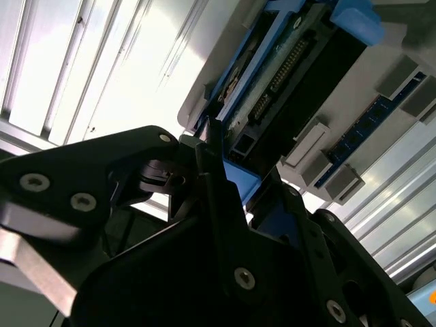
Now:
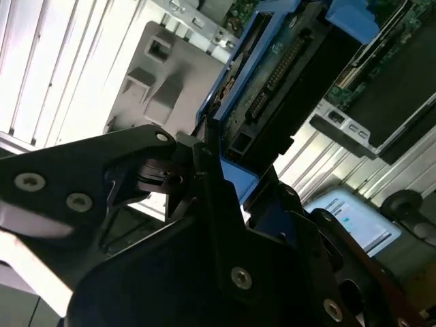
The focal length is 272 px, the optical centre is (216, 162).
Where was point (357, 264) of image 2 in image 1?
on the gripper
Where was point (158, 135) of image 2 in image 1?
on the gripper
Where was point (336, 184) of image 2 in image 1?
out of view
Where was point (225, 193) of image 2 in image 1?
on the gripper
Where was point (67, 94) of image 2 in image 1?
[114, 38]
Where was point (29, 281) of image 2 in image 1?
on the gripper
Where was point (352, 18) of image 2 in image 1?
moved
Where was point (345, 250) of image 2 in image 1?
on the gripper
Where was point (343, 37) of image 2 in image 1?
on the gripper
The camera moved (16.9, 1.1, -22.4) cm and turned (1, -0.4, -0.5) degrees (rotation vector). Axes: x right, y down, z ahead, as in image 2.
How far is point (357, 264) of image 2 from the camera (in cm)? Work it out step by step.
Same point in image 1: it moves with the camera, so can't triangulate
Depth ≈ 9.8 cm
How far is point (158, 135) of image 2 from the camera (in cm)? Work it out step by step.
Same point in image 1: it moves with the camera, so can't triangulate
Depth ≈ 10.9 cm
